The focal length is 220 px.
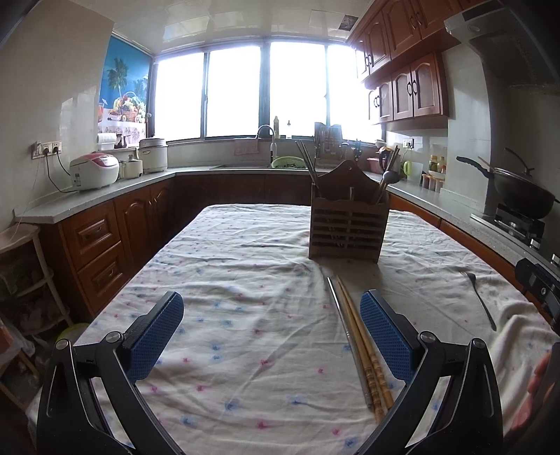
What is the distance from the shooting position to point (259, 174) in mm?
1509

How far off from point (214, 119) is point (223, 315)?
2310 millimetres

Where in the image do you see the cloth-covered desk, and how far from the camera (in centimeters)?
[244, 315], 25.7 centimeters

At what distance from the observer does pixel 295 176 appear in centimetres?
150.4

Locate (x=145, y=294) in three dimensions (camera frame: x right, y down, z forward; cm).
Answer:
(-18.6, 9.7, 27.5)

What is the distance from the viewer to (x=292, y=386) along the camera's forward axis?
162 millimetres

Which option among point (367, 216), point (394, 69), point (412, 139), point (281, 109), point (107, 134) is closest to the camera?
point (367, 216)

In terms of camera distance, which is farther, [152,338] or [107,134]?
[107,134]

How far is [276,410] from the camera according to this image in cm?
13.6

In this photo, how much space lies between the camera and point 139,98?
1728mm

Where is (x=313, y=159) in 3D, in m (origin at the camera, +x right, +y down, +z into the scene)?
(0.405, -0.645, 1.885)

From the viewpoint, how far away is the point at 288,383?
0.165 m

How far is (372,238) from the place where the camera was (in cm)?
37.0

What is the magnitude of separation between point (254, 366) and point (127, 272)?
1140 millimetres

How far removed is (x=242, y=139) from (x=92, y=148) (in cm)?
136.1

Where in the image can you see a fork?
[481,299]

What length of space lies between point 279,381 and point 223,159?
6.855 feet

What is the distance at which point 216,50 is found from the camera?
1.768m
